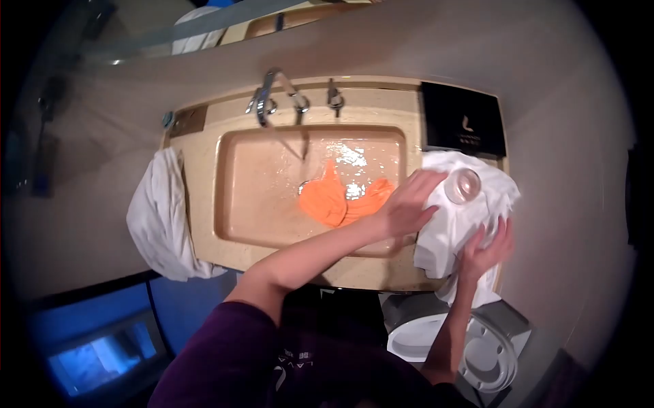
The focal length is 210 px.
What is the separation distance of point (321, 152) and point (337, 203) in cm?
16.9

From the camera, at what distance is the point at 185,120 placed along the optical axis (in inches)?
25.38

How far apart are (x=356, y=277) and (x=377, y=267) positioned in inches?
2.45

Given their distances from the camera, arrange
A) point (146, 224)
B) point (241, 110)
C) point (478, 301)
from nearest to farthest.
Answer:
point (478, 301) < point (146, 224) < point (241, 110)

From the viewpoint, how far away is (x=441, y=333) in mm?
330

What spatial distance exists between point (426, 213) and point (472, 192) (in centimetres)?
18.8

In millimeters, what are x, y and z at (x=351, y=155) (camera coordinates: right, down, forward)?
(91, -130, 631)

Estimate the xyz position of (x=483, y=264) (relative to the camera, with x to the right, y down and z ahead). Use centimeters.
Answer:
(32.5, 13.3, 31.2)

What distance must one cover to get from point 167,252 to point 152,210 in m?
0.168

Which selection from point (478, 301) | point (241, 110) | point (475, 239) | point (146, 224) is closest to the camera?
point (475, 239)

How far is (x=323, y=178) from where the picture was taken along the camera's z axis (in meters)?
0.646

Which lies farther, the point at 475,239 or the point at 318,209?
the point at 318,209

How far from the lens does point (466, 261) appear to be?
1.099ft

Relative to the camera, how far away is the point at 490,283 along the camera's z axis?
400mm

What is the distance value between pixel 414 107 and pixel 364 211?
0.331 m

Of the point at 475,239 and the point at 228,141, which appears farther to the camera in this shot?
the point at 228,141

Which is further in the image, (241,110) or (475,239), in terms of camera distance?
(241,110)

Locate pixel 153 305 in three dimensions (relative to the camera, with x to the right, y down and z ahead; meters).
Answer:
(-2.065, 1.316, 1.682)

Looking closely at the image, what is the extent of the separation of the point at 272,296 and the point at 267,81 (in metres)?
0.382

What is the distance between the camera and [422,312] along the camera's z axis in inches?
46.36

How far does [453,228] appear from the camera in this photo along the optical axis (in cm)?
45.7

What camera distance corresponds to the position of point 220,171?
2.160 feet

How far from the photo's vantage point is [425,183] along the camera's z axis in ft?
1.109
